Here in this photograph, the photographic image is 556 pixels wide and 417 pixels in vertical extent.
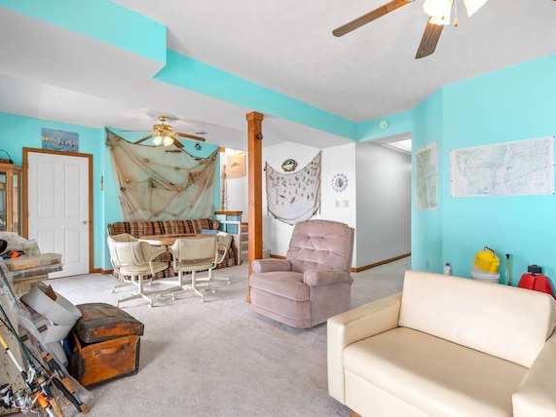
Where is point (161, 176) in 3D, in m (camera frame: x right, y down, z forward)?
(-2.31, -0.62, 5.69)

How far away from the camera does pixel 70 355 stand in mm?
1947

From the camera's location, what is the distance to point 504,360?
1473mm

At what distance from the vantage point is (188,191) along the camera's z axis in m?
6.08

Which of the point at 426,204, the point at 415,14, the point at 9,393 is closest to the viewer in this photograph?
the point at 9,393

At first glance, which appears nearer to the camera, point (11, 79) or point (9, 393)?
point (9, 393)

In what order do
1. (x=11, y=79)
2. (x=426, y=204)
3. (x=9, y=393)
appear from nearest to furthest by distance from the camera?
1. (x=9, y=393)
2. (x=11, y=79)
3. (x=426, y=204)

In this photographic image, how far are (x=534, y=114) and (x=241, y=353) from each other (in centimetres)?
378

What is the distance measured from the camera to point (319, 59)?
9.70ft

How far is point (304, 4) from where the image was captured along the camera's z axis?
7.07ft

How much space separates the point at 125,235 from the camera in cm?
427

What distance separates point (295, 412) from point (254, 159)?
2.72 m

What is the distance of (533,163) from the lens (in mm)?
3135

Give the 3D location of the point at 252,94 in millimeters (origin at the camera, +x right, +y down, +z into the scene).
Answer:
(-308, -1383, 3504)

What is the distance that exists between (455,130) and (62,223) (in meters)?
6.02

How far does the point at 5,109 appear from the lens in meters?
4.14

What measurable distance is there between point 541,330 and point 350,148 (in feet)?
14.1

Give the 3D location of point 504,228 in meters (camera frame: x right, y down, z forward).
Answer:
(2.54, 0.23, 3.31)

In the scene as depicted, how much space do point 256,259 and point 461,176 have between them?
2704 mm

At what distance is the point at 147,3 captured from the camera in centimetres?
208

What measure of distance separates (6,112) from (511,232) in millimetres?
6946

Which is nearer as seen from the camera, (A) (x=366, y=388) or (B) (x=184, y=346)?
(A) (x=366, y=388)

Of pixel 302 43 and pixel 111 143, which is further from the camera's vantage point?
pixel 111 143
